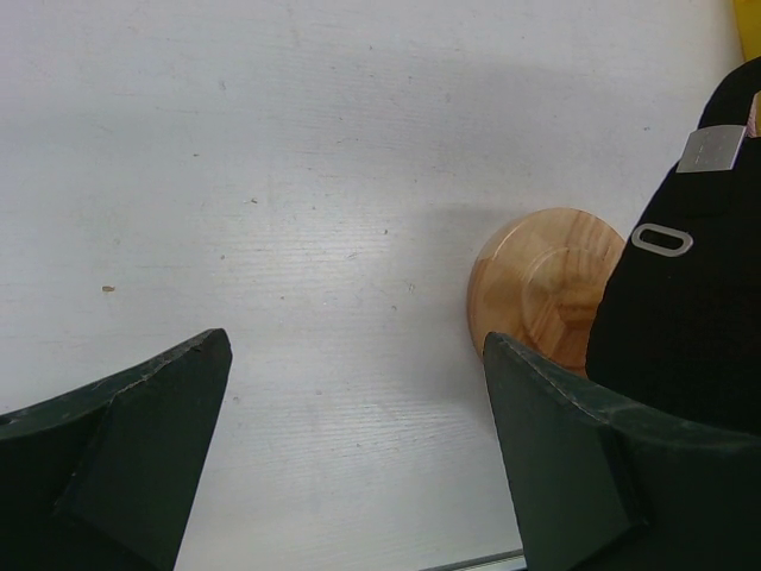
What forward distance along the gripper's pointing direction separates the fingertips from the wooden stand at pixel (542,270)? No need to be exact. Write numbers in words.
one hundred forty-nine millimetres

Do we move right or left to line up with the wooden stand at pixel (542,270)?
right

